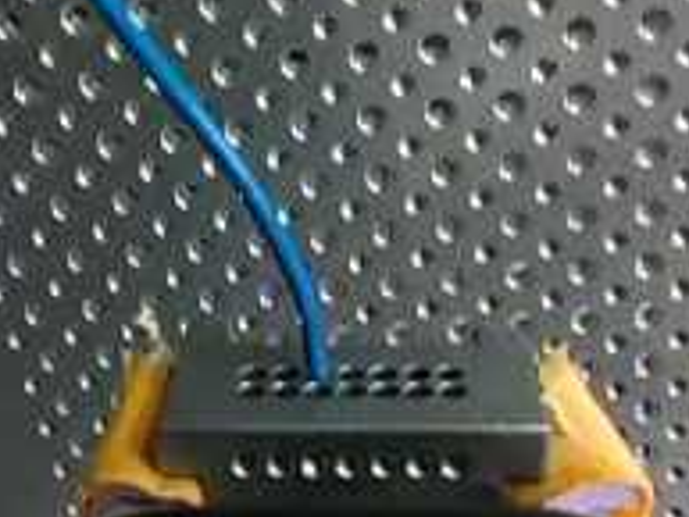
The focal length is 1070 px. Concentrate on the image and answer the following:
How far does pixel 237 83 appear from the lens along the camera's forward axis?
1.029ft

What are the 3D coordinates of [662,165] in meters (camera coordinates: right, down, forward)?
(0.094, -0.028, 0.321)

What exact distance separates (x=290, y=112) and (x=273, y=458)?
0.691ft

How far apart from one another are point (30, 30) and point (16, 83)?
18 millimetres

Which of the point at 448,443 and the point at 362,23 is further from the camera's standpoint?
the point at 362,23

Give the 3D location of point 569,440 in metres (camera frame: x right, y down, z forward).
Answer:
(0.025, 0.020, 0.120)

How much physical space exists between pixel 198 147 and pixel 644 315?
0.508 feet

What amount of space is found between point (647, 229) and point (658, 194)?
0.042 ft

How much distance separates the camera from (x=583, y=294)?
0.35 meters

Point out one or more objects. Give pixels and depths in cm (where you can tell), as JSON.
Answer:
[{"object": "black connector", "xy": [355, 422], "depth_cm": 11.5}, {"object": "blue cable", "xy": [158, 65]}]

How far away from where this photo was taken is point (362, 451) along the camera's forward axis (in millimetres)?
115

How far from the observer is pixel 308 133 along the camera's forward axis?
32.2 cm

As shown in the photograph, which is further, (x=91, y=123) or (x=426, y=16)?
(x=91, y=123)

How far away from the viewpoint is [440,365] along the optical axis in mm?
125

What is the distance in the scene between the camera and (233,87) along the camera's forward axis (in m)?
0.31

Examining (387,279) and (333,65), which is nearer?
(333,65)

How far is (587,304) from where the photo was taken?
1.143 ft

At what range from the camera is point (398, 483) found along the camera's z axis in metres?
0.12
